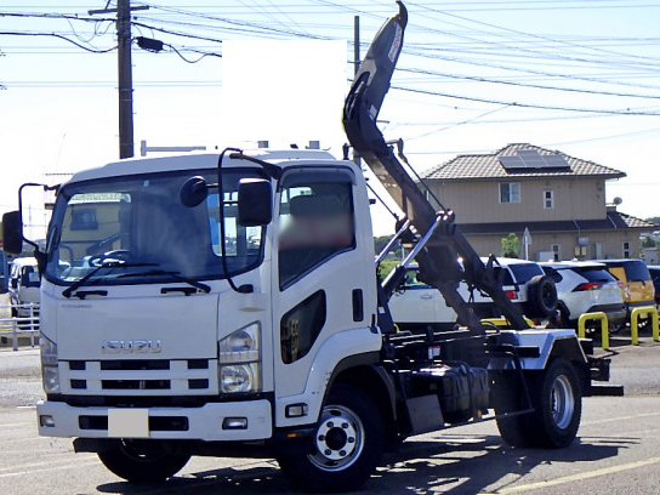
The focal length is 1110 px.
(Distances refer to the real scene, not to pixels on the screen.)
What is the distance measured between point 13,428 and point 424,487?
6.84 m

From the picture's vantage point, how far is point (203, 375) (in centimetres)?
796

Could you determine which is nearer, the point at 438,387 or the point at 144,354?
the point at 144,354

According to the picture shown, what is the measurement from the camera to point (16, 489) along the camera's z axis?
9072 millimetres

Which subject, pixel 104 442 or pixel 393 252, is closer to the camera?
pixel 104 442

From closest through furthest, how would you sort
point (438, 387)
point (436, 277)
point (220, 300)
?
1. point (220, 300)
2. point (438, 387)
3. point (436, 277)

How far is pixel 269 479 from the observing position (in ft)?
31.8

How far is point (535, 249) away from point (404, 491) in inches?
1961

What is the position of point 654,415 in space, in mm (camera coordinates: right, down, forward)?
(4019, 2081, 13755)

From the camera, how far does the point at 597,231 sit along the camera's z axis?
57.9 meters

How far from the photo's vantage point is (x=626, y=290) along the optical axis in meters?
28.0

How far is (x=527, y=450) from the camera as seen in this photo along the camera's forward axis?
11.2 metres

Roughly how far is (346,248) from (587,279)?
17.9 meters

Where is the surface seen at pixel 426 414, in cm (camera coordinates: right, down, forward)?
(83, 144, 960)

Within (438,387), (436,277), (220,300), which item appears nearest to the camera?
(220,300)

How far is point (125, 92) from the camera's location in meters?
22.3

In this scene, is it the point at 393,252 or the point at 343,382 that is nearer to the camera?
the point at 343,382

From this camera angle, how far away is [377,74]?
11380mm

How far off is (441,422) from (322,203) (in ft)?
7.72

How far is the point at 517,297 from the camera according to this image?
1280cm

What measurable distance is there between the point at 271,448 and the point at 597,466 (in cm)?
329

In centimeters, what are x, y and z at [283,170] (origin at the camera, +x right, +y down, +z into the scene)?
(-35, -58, 841)

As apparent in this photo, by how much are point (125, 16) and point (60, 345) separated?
15.7 metres
